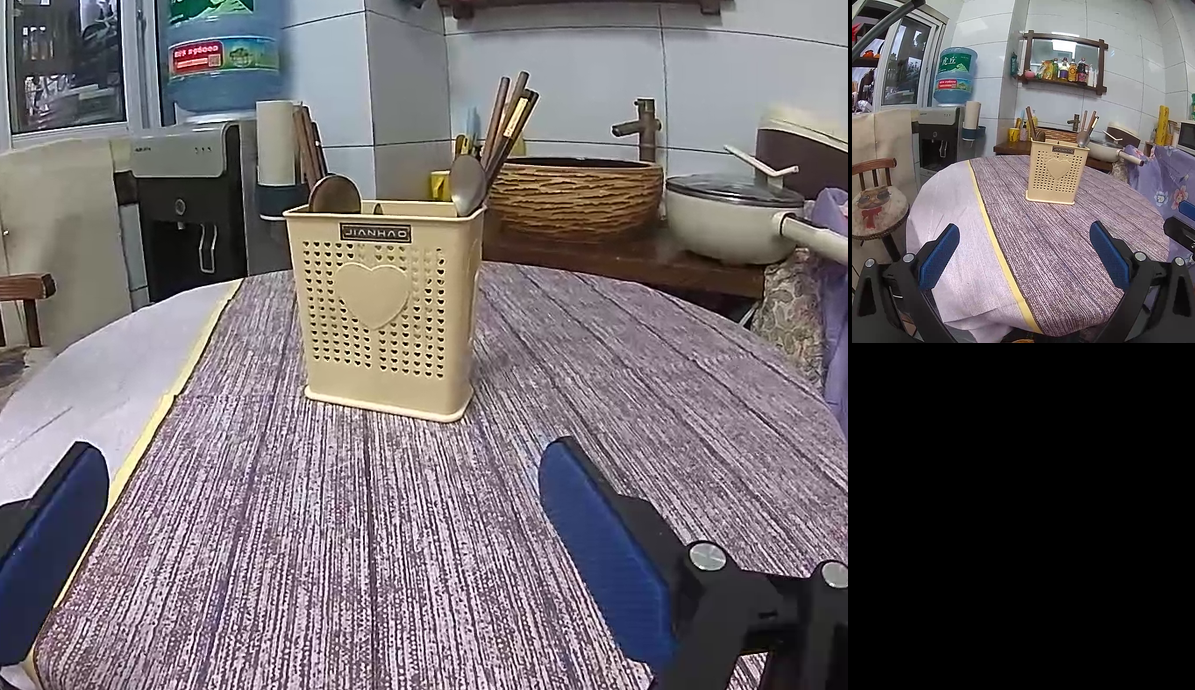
depth of the pot at column 733, row 229
(in m)
0.762 m

How far off is the purple striped cloth at column 409, row 557 from the pot at column 733, row 229? (in m)
0.766 m

Range to the purple striped cloth at column 409, row 557? (in m)
0.274 m

